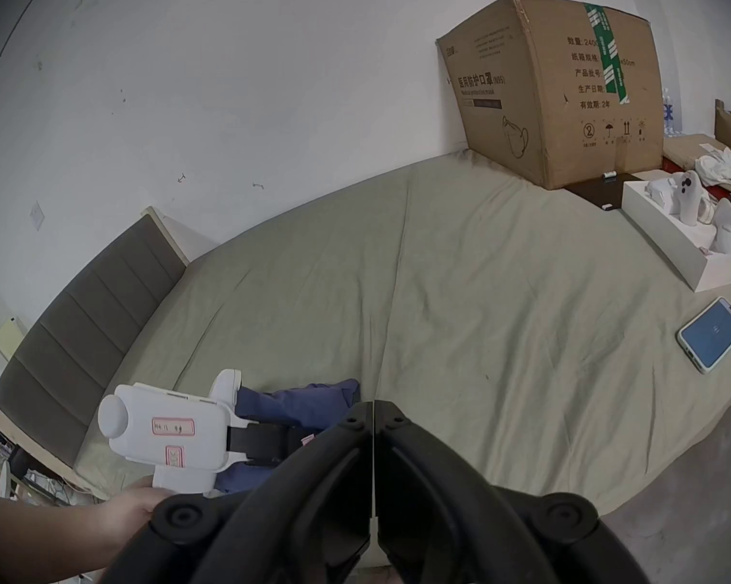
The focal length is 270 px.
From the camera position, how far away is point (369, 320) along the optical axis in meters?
0.437

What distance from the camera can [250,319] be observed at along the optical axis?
0.574 metres

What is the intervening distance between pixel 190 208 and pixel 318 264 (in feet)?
3.135

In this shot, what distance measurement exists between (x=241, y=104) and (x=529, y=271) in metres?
1.176

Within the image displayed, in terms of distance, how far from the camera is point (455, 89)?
0.857 meters

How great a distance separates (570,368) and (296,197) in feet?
3.843

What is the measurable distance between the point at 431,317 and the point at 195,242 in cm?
133.4

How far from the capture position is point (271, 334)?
1.652 ft

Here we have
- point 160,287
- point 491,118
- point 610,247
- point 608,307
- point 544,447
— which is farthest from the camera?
point 160,287

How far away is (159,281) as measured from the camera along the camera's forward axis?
104.4 centimetres

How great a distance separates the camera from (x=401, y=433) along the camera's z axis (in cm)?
8.1

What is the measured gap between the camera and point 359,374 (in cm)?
36.3

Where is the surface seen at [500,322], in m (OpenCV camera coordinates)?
(0.183, 0.042, 0.339)

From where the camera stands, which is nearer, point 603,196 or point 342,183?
point 603,196

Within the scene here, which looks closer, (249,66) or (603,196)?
(603,196)

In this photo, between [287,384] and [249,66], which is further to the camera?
[249,66]

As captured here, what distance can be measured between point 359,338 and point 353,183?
896mm

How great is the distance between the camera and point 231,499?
2.10 inches

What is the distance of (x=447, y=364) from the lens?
0.326m

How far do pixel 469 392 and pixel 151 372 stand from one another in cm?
77.3

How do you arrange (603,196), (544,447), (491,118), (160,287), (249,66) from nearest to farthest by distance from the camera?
(544,447), (603,196), (491,118), (249,66), (160,287)

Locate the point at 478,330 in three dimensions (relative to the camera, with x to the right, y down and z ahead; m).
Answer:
(0.152, 0.052, 0.345)

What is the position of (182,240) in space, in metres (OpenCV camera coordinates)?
(-0.967, -0.273, 1.225)
